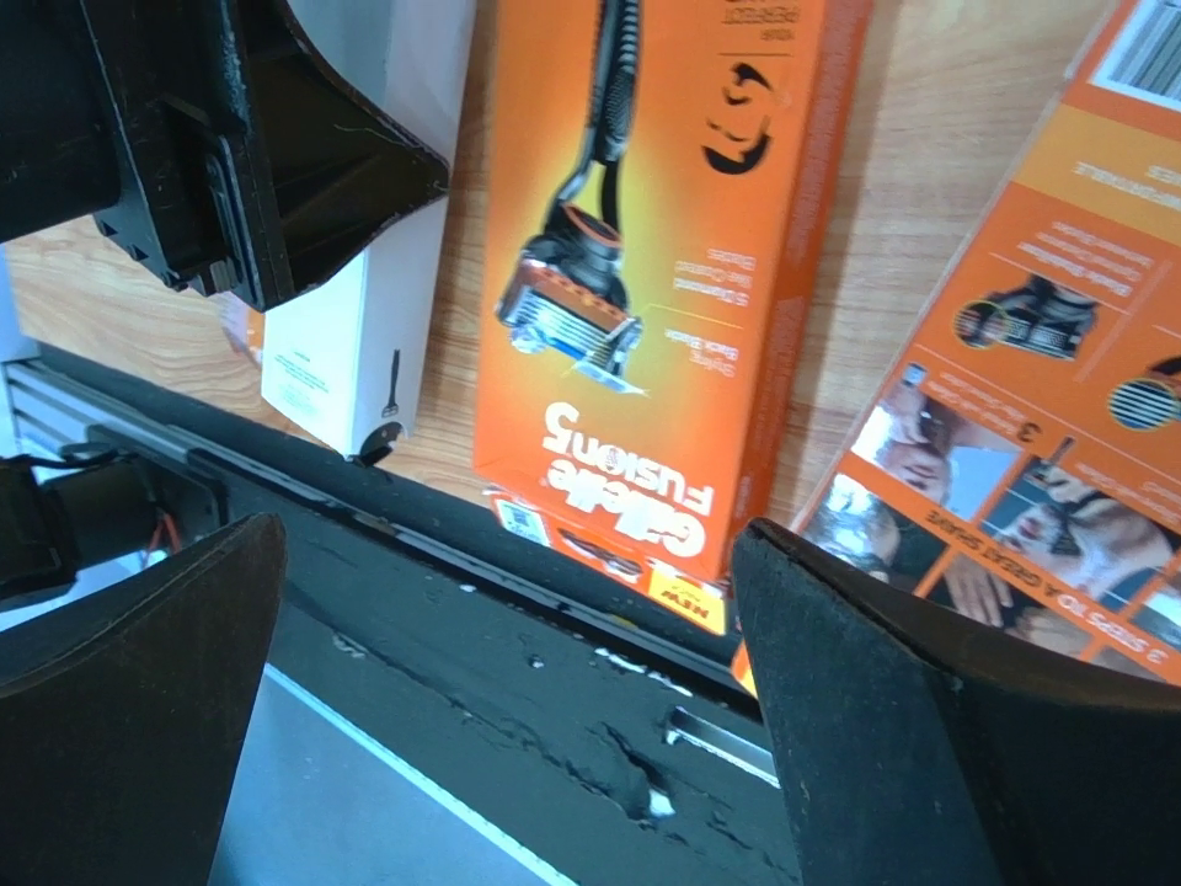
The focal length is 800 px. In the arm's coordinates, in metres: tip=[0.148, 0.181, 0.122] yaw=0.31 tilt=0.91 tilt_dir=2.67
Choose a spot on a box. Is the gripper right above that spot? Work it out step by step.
Box: pixel (656, 223)
Spot straight below the gripper: (733, 429)
Gap right in the picture ≈ -0.026 m
Gap up in the picture ≈ 0.053 m
Picture right, in the arm's axes = (cos(yaw), sin(yaw)) = (cos(0.31), sin(0.31)) = (0.952, 0.305)
Picture up, in the arm's axes = (-sin(yaw), cos(yaw)) = (-0.305, 0.952)
Move = gap right × picture right + gap up × picture up = -0.026 × (0.952, 0.305) + 0.053 × (-0.305, 0.952) = (-0.041, 0.043) m
New position = tip + move = (0.148, 0.181) + (-0.041, 0.043) = (0.107, 0.224) m
Length of the move = √((-0.041)² + 0.043²) = 0.059 m
Lined up (within 0.02 m)? 0.059 ≥ 0.02, so no
